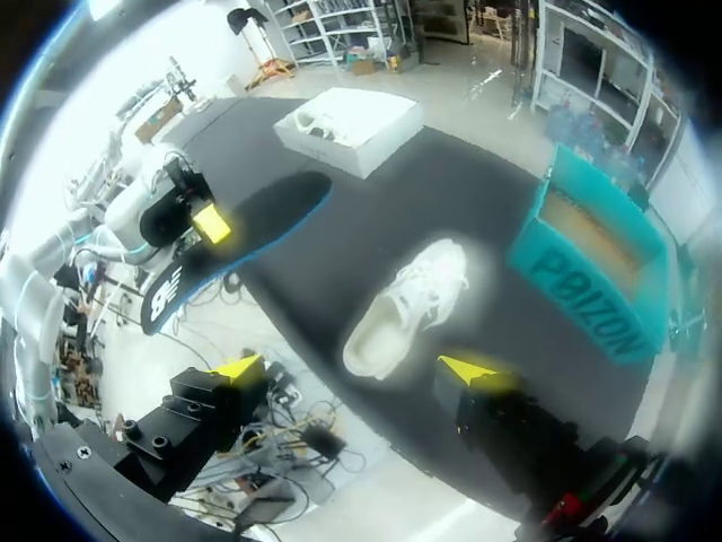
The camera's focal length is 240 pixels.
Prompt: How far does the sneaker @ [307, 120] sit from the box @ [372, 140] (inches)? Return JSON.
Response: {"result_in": 11.0}

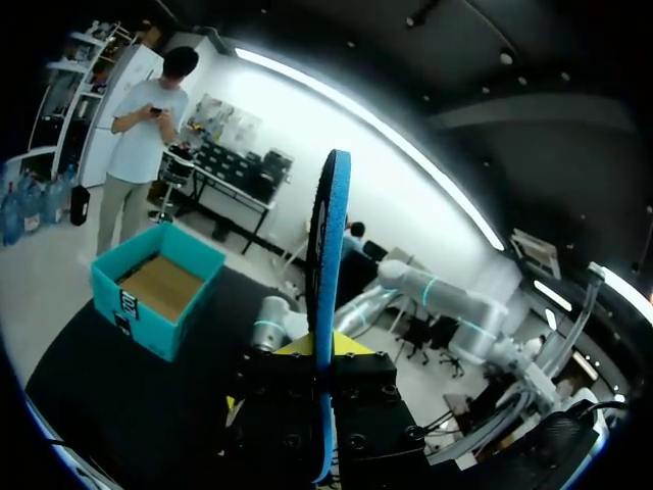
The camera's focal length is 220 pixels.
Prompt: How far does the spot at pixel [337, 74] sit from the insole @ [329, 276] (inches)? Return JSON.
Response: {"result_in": 127.9}

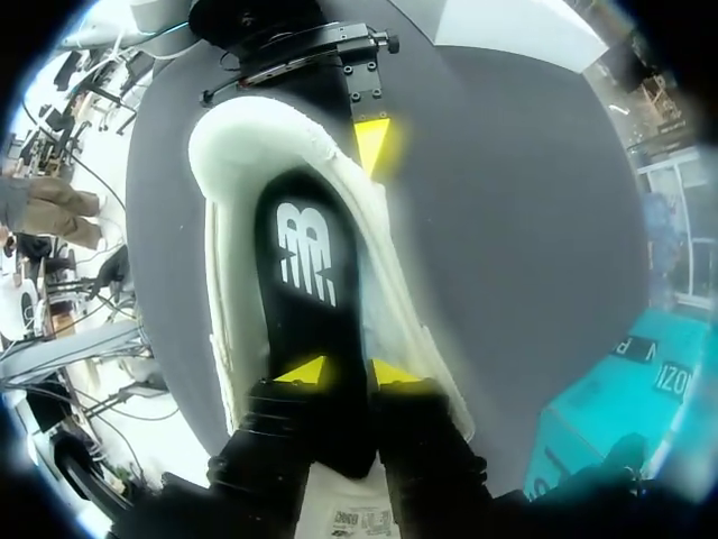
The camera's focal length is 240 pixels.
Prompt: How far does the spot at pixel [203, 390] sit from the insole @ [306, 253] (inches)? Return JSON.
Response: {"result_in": 7.6}

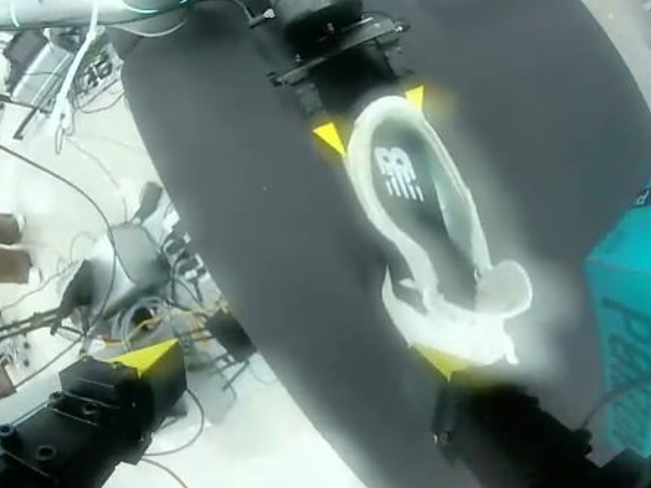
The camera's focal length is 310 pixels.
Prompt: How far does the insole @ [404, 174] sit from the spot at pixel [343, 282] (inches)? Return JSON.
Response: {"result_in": 5.1}

